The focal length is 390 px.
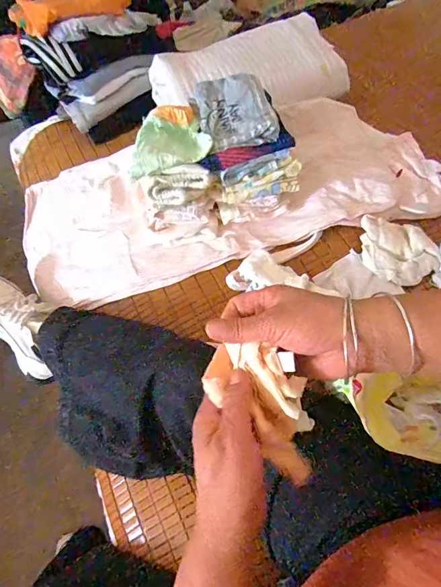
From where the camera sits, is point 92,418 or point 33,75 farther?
point 33,75

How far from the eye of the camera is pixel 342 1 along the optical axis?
1.35 meters

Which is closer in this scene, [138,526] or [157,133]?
[138,526]

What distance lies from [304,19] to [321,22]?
57.2cm

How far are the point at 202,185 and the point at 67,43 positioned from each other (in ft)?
1.65

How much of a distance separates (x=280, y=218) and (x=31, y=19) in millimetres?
693

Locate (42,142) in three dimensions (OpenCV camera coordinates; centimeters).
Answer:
(-48.8, -41.6, 107.1)

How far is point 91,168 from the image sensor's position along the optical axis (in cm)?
91.4

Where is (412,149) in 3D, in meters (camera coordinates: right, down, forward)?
(0.412, -0.310, 0.837)

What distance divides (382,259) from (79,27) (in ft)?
2.63

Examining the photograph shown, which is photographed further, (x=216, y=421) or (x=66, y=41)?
(x=66, y=41)

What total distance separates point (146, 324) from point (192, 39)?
0.85 metres

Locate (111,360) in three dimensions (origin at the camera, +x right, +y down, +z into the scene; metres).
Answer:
(-0.176, 0.109, 0.631)

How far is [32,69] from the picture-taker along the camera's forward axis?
1.06m

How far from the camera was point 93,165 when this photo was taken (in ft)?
3.00

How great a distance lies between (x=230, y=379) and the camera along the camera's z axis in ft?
1.06

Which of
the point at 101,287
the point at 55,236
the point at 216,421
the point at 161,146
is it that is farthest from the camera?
the point at 55,236

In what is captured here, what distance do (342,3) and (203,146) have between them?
1.15 m

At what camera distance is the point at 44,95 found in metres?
1.11

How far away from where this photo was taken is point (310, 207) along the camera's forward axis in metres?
0.76

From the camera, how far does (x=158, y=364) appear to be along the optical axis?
0.64m

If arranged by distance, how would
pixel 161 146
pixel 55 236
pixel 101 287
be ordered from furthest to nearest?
pixel 55 236, pixel 101 287, pixel 161 146

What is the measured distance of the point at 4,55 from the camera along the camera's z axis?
105.7 cm
